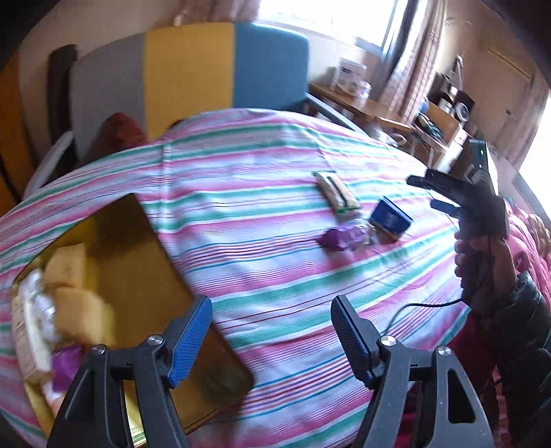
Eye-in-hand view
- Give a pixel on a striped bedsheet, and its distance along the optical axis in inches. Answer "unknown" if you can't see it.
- [262, 214], 12.8 inches
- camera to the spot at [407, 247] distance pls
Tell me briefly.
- About 13.3 inches.
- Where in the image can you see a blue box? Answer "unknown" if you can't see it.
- [391, 219]
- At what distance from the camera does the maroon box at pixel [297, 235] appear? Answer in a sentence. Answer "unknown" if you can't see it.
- unknown
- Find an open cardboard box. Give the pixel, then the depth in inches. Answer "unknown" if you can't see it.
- [145, 262], 9.5 inches
